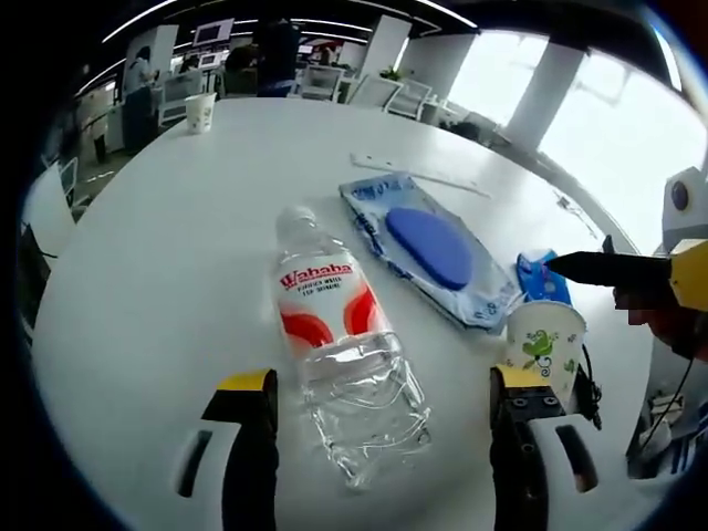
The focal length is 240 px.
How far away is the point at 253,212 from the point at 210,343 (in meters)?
0.137

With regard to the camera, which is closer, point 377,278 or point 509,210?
point 377,278

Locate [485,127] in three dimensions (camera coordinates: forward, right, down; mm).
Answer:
(2156, 1296, -1712)

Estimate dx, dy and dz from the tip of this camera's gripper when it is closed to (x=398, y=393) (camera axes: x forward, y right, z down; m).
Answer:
(0.012, 0.018, 0.027)

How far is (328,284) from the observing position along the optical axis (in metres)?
0.107

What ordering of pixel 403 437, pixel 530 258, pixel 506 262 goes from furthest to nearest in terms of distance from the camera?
pixel 530 258, pixel 506 262, pixel 403 437

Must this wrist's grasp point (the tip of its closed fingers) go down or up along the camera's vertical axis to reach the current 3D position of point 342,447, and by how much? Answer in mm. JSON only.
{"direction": "down", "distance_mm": 49}

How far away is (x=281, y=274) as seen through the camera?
4.45 inches

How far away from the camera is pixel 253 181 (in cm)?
23.9

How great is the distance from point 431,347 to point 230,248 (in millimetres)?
182

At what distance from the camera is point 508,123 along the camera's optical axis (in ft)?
7.440

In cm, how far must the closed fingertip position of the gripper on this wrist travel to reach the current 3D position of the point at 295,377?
4.7

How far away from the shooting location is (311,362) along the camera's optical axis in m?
0.093

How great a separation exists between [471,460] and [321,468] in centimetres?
10.0

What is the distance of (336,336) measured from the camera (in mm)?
95

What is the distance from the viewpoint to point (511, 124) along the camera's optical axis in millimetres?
2226

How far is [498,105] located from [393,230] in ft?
11.880

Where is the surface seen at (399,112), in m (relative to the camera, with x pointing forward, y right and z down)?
(2.551, 0.324, -2.114)

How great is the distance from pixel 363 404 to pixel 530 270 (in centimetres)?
27.1

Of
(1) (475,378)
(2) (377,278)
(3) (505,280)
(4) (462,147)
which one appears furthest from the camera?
(4) (462,147)

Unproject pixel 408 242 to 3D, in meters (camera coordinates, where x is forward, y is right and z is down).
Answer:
(0.220, 0.032, -0.028)

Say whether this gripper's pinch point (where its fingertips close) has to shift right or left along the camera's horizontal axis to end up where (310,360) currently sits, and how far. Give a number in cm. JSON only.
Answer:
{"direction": "left", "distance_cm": 2.5}

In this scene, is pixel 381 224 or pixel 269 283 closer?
pixel 269 283

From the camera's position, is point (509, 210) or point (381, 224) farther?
point (509, 210)

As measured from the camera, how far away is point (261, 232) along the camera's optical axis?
7.55 inches

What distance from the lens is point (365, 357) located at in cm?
9.6

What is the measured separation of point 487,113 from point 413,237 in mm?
3686
